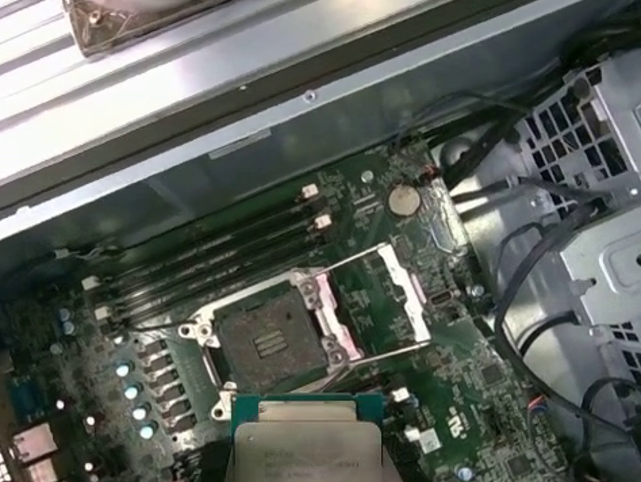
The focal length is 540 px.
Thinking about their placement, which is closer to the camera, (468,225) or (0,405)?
(0,405)

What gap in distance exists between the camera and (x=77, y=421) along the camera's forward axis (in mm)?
324

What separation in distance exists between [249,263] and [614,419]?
0.848 ft

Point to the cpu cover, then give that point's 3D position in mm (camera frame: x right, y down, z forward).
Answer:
(410, 308), at (49, 37, 302)

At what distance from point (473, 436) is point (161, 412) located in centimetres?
19.7

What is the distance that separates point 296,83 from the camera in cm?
20.1

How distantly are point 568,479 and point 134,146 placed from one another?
0.321m

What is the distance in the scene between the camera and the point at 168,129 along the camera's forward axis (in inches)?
7.75

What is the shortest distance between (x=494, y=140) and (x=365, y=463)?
0.880ft

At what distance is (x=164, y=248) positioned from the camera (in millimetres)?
339

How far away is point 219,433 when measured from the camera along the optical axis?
1.080 ft

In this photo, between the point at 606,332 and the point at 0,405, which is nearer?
the point at 0,405

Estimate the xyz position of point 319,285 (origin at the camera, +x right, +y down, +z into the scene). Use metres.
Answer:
(-0.001, 0.027, 0.336)

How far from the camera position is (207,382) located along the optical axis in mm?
332

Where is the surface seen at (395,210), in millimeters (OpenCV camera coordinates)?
(47, -19, 346)

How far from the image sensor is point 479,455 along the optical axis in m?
0.339

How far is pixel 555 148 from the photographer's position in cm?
33.8

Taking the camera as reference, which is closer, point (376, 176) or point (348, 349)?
point (348, 349)
